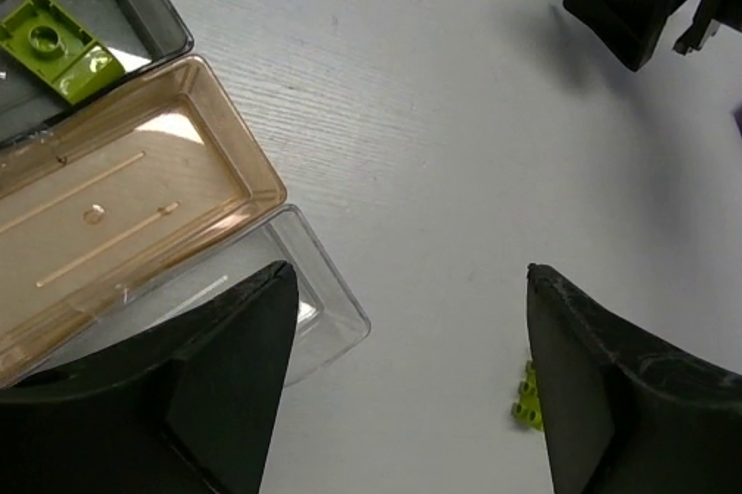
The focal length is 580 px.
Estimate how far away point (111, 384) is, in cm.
7.1
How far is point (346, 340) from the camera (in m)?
0.36
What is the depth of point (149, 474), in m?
0.07
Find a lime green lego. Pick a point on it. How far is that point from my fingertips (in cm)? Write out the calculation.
Where the fingertips would meet: pixel (409, 276), depth: about 14.9 cm
Lime green lego: pixel (40, 36), depth: about 27.4 cm
Forward = object depth - fingertip depth = 27.4 - 14.9 = 12.5 cm
Right of the fingertips: about -18.1 cm
Down from the fingertips: about -10.1 cm
Distance = sqrt(forward^2 + right^2 + down^2) = sqrt(12.5^2 + (-18.1)^2 + (-10.1)^2) = 24.2 cm
